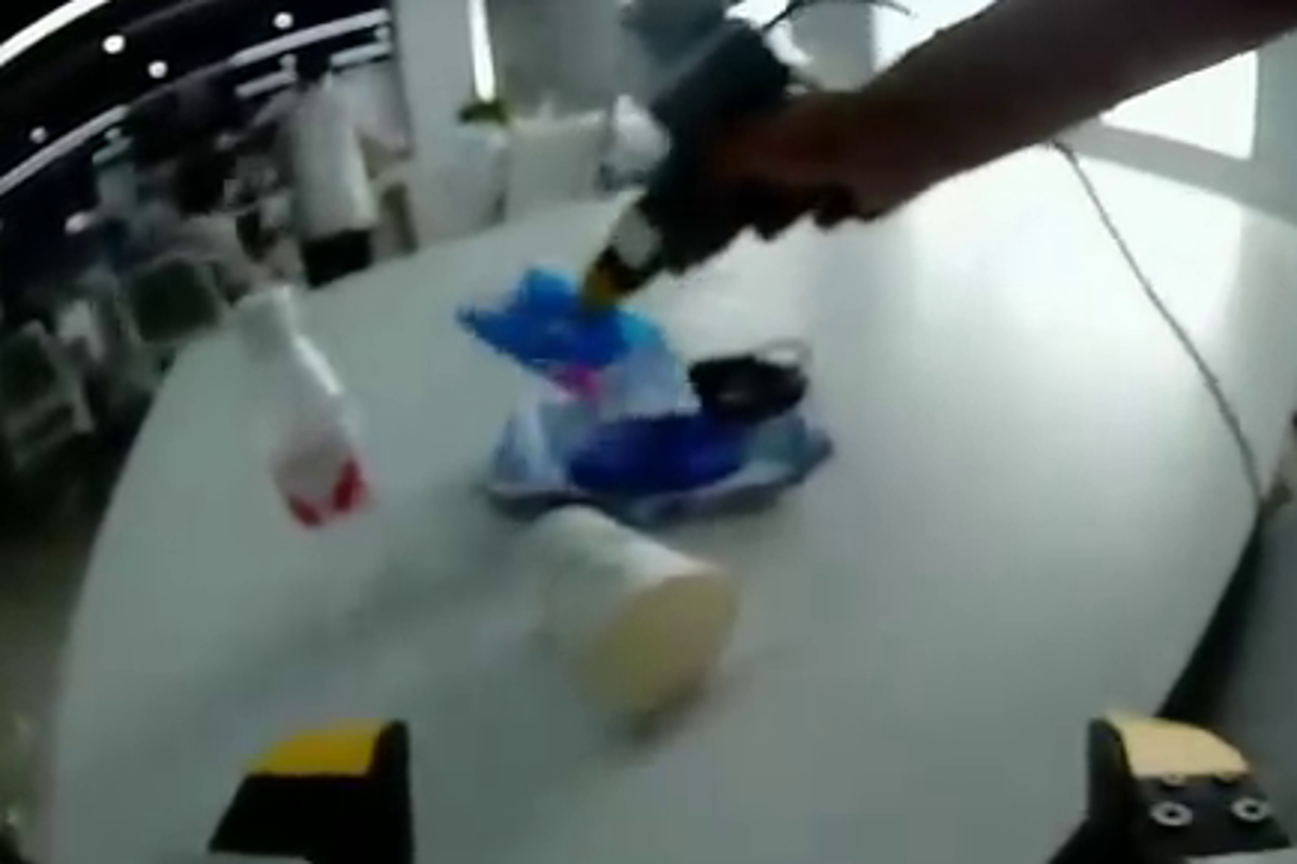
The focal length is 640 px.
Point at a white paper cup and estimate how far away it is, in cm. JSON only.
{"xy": [638, 614], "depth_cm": 22.5}
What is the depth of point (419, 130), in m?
4.21
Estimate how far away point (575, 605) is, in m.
0.23
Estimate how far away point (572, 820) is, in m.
0.21
